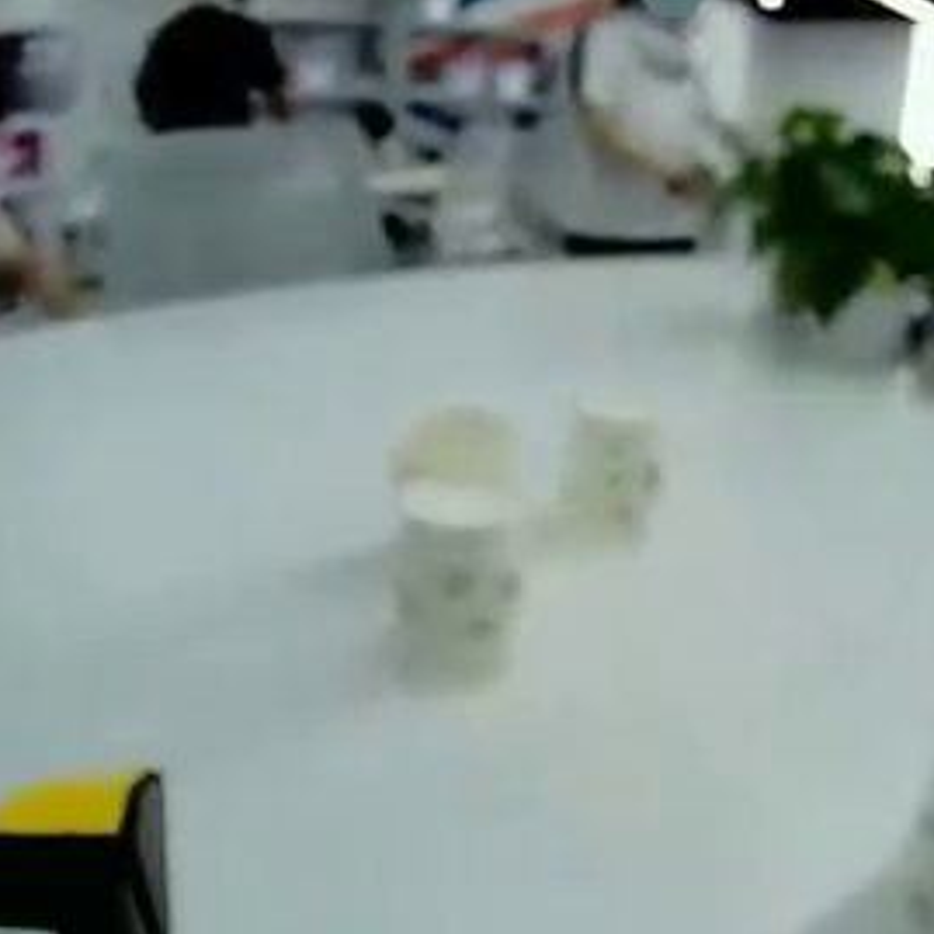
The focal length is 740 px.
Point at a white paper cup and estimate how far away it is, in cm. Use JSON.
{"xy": [460, 578], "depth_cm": 31.1}
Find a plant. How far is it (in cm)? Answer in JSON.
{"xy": [845, 217], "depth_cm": 72.8}
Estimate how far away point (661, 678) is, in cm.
34.5
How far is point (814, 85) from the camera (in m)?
5.73
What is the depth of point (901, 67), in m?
5.04
